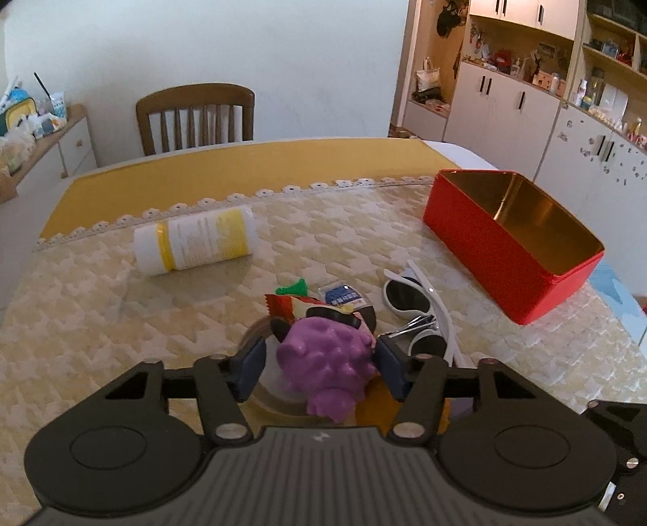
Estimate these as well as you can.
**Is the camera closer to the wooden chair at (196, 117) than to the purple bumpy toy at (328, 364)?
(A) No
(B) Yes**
(A) No

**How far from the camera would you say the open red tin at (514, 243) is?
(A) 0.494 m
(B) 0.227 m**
(B) 0.227 m

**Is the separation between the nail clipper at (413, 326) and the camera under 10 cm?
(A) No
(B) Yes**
(A) No

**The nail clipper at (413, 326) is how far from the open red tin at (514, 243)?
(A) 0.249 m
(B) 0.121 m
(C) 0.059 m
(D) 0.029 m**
(B) 0.121 m

